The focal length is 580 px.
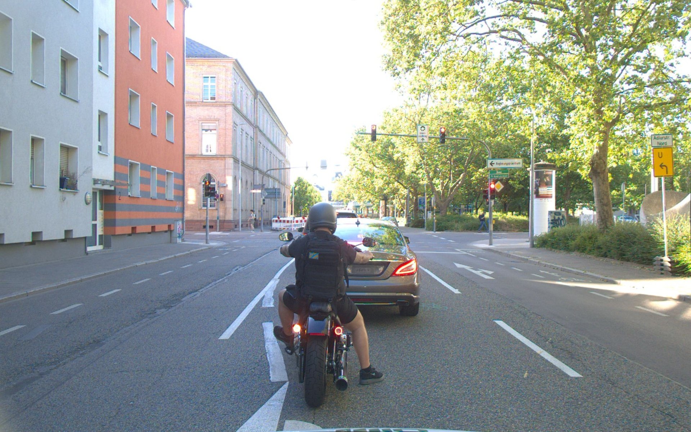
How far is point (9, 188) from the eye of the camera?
14.7 meters

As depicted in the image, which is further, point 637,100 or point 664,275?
point 637,100

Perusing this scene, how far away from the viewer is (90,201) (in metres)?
19.4

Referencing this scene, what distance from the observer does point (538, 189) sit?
32.2 metres

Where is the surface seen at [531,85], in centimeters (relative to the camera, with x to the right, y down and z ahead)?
(786, -525, 2527)

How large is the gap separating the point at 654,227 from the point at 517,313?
9.61 m

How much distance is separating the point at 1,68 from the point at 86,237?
636 centimetres

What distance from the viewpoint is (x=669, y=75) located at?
21.0m

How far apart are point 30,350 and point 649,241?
1585cm

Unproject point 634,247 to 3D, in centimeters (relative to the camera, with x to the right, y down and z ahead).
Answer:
(843, 98, 1726)

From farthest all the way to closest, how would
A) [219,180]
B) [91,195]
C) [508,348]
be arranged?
[219,180], [91,195], [508,348]

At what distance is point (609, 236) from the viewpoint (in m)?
19.0

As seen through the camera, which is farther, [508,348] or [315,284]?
[508,348]

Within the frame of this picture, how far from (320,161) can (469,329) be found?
44504 millimetres

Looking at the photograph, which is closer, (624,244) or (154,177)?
(624,244)

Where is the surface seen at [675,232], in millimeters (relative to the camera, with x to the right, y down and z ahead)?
(8774, 509, 15732)

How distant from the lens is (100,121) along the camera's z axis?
69.5 ft

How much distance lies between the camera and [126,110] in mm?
22844

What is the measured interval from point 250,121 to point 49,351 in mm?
52941

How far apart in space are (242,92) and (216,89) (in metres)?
5.56

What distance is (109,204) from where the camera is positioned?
2185 cm

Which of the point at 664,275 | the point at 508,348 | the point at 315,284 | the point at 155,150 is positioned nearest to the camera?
the point at 315,284

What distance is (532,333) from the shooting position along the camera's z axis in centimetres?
771
